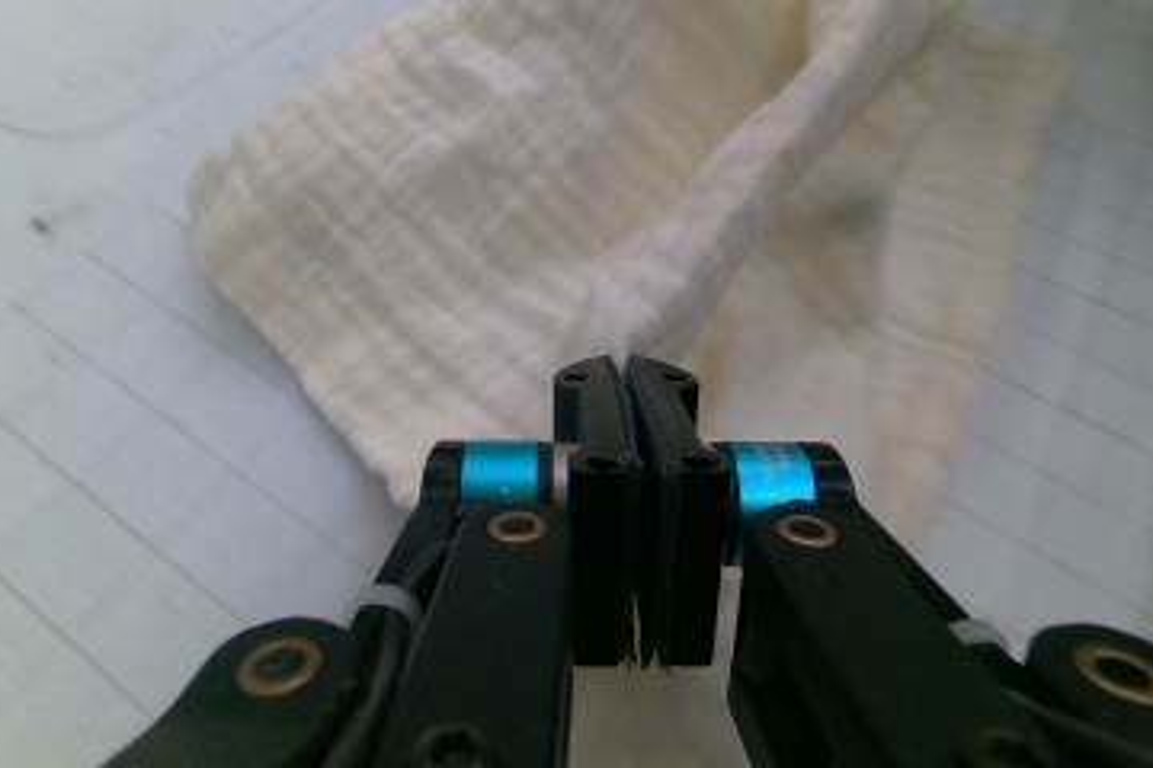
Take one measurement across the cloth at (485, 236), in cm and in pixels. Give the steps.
Actual size ~ 20.8 cm
Edge pixels: (195, 213), (1002, 279)
Apparent size = sqrt((1002 - 195)**2 + (279 - 213)**2) = 810 px
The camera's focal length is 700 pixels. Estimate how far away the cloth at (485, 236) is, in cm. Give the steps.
Distance = focal length * actual size / apparent size = 700 * 20.8 / 810 = 18.0 cm
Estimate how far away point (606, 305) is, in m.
0.146
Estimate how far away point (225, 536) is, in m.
0.133
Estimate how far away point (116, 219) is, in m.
0.176
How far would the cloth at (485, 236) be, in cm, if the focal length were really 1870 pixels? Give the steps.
Distance = focal length * actual size / apparent size = 1870 * 20.8 / 810 = 48.0 cm
